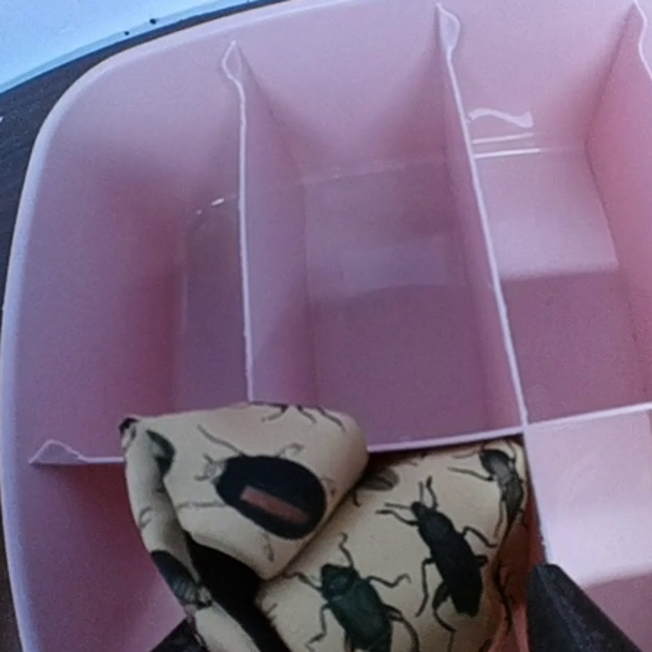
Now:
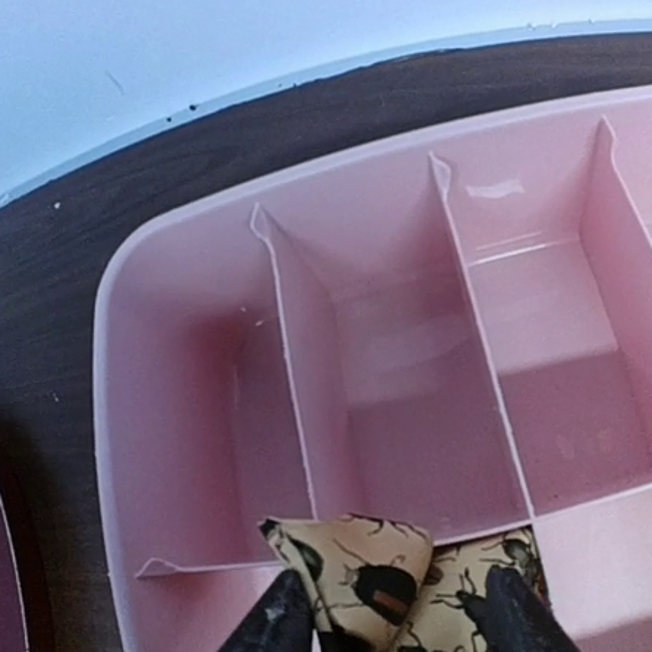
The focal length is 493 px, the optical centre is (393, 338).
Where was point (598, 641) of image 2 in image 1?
hidden
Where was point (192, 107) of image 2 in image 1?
[152, 21]
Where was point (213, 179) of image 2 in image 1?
hidden
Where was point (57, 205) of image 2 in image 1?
[0, 119]
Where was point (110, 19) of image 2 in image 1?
out of view
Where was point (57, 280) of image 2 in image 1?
out of view
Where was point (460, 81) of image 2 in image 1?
hidden
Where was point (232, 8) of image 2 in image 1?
out of view
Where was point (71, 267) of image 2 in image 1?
[6, 182]
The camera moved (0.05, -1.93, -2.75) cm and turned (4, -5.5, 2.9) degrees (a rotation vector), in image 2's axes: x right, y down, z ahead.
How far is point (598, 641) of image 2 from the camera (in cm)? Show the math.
In image 1: hidden, so can't triangulate
Depth ≈ 16.4 cm
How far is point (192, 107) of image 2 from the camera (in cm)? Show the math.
In image 1: (152, 21)
Lens distortion: too large to triangulate
Depth ≈ 33.4 cm
